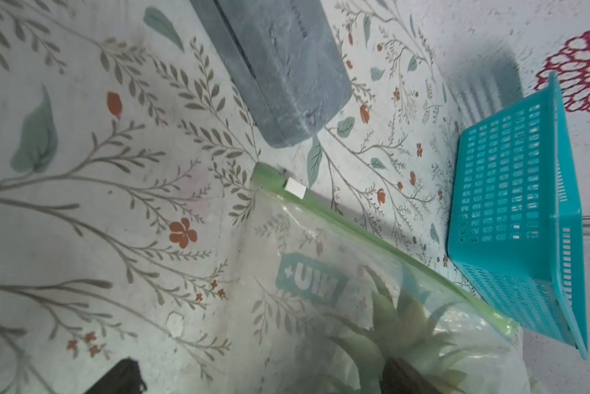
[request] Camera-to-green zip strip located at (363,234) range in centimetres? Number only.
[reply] 20.1
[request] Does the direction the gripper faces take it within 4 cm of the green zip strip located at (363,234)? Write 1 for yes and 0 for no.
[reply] 0
